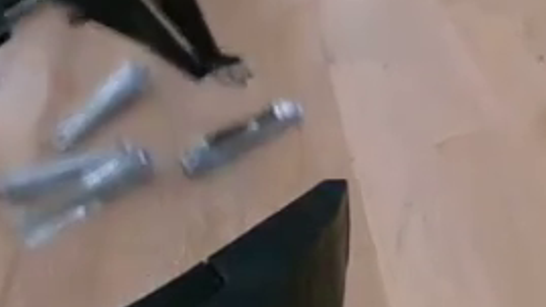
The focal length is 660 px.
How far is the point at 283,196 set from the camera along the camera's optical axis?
0.37 m

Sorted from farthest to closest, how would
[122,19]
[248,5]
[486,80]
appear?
[248,5], [486,80], [122,19]

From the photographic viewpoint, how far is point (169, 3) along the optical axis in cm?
36.8

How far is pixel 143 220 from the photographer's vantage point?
0.39 m

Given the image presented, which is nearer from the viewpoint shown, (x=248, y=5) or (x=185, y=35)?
(x=185, y=35)

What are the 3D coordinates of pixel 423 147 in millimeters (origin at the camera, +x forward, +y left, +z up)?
(369, -86, 3)

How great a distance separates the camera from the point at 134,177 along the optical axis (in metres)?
0.41

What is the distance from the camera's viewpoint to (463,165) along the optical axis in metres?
0.35

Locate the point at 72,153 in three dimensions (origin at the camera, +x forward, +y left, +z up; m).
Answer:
(0.452, 0.123, 0.002)

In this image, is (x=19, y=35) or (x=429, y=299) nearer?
(x=429, y=299)

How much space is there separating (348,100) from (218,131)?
8.2cm

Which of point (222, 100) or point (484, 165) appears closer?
point (484, 165)

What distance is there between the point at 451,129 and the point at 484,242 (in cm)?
8.4

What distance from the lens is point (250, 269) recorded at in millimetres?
76

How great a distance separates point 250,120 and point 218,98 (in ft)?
0.15

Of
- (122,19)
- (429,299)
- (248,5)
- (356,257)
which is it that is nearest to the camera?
(429,299)

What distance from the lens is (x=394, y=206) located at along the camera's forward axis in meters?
0.34

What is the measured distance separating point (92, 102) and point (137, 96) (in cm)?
2.9

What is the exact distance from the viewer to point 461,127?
372 millimetres

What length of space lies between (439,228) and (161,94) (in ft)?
0.76

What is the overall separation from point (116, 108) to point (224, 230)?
151 mm

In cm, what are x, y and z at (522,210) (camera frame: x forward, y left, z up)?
(31.8, -12.5, -3.0)

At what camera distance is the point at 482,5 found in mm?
453
